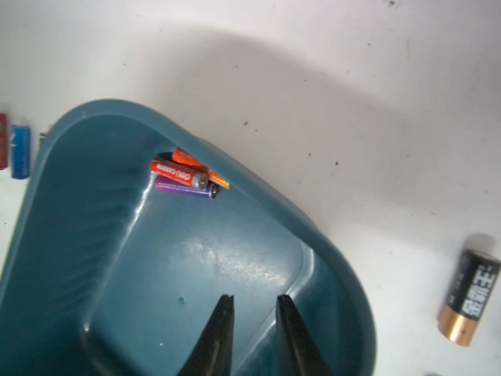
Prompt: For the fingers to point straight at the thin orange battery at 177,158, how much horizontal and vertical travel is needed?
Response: The gripper is lined up with the thin orange battery at 177,158 once it moves 4.7cm to the left and 4.3cm up.

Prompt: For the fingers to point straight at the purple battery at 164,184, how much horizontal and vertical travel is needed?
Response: The gripper is lined up with the purple battery at 164,184 once it moves 5.9cm to the left and 2.5cm up.

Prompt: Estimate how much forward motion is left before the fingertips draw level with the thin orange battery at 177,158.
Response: The approach depth from the fingertips to the thin orange battery at 177,158 is about 6.5cm.

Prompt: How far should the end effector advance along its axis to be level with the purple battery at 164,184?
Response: The forward offset of the purple battery at 164,184 from the gripper's fingertips along the approach axis is 6.6cm.

